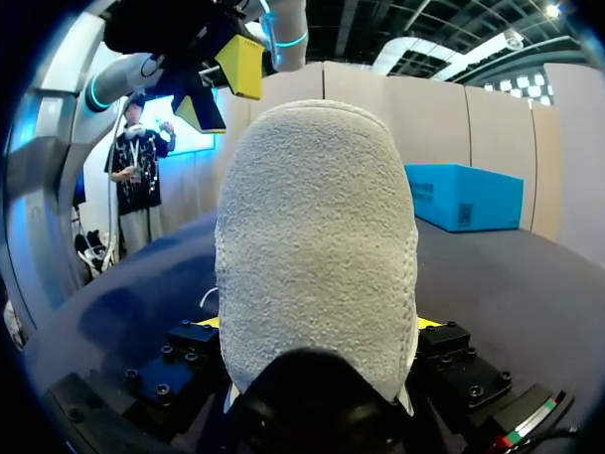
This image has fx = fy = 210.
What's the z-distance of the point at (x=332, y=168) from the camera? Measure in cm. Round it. 6
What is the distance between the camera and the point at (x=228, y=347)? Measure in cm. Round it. 6
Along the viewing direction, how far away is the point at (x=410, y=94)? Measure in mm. 1464
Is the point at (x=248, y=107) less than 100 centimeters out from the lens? No
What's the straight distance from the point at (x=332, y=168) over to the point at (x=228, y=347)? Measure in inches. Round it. 3
